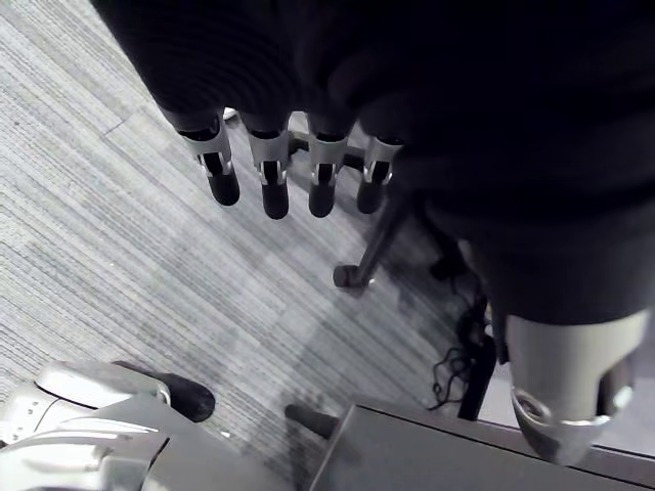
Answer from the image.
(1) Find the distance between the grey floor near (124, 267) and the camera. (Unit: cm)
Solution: It's 54.2 cm away.
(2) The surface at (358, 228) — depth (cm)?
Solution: 77.1 cm, roughly.
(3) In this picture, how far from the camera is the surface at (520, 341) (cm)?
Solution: Estimated at 7.9 cm.
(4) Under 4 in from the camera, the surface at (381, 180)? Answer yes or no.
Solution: no
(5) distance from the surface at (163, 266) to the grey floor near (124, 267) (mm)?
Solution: That's roughly 60 mm.
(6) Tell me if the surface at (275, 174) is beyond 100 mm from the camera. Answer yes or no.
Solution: yes
